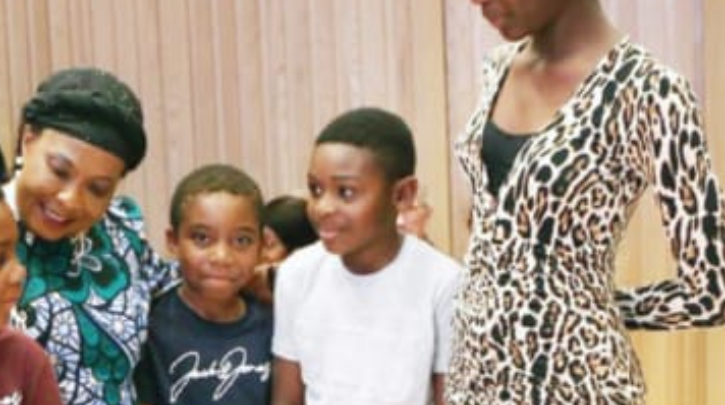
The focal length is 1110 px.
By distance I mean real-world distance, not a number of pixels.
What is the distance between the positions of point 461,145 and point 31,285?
62 centimetres

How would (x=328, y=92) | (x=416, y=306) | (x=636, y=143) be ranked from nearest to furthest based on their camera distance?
(x=636, y=143), (x=416, y=306), (x=328, y=92)

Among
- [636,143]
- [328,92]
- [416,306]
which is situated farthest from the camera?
[328,92]

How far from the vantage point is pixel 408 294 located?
1.60m

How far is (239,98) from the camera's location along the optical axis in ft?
16.0

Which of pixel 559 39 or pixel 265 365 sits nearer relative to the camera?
pixel 559 39

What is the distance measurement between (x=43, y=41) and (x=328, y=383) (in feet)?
13.0

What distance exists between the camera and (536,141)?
123 cm

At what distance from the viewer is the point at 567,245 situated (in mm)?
1227

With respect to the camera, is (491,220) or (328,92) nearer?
(491,220)

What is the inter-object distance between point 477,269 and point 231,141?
12.0ft

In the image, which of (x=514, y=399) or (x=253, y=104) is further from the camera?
(x=253, y=104)

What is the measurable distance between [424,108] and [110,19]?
1545mm

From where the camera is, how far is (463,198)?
4589mm

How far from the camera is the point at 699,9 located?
13.9ft

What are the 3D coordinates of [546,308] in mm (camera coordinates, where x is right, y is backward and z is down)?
(201, -1235, 116)

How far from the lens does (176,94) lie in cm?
496

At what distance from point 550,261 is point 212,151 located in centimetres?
381

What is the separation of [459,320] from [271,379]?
1.48 ft

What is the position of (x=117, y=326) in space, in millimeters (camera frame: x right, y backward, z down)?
(-352, -1567, 178)

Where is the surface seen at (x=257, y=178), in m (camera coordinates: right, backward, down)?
(-0.46, -4.87, -0.11)

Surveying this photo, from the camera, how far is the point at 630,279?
4.36 m

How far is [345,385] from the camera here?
1589 millimetres
